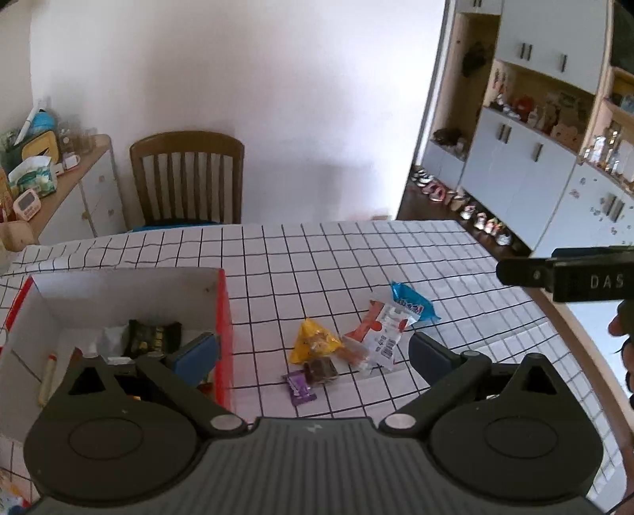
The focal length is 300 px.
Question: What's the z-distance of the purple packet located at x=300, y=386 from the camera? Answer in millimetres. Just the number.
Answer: 304

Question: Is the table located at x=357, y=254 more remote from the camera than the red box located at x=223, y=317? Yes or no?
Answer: Yes.

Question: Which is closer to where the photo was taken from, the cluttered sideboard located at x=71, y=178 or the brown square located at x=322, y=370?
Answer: brown square

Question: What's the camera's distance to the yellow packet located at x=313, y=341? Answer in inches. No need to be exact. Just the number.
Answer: 13

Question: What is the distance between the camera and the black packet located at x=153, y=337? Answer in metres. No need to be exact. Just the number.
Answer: 0.30

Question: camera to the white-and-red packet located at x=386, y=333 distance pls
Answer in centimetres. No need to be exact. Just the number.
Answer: 35

